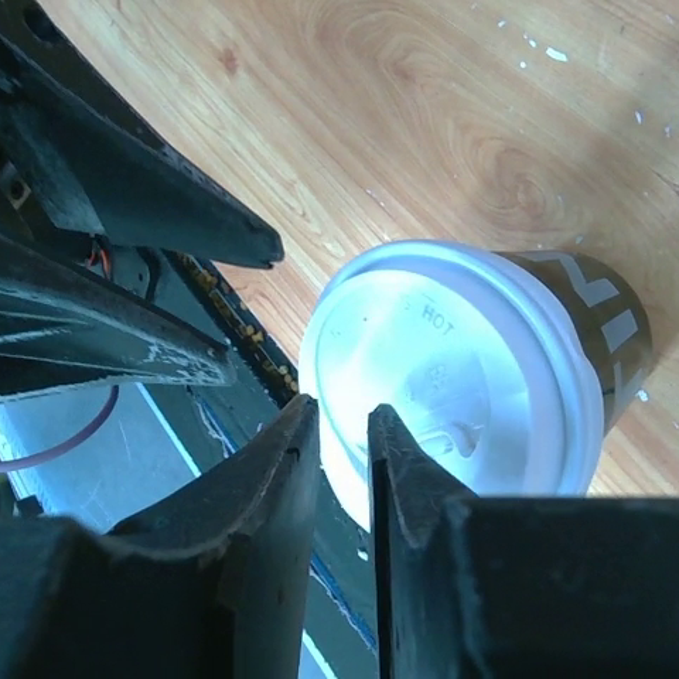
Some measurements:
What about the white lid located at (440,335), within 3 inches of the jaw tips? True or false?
True
